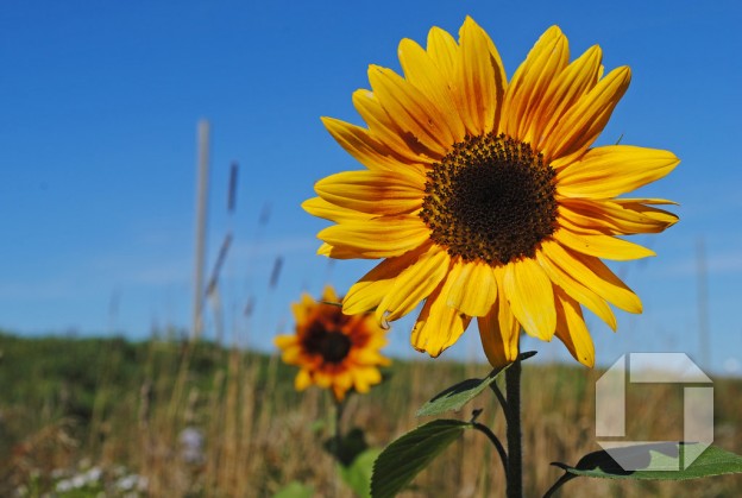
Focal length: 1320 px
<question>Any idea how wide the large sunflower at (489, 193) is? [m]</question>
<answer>0.150</answer>
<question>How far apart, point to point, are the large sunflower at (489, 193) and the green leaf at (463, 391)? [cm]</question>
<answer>10.2</answer>
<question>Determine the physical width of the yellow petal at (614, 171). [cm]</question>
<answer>2.1</answer>
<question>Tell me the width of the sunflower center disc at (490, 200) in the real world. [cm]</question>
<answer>5.6</answer>
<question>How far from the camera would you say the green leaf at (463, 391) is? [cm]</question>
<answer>51.7</answer>
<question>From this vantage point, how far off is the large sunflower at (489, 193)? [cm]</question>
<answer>57.7</answer>
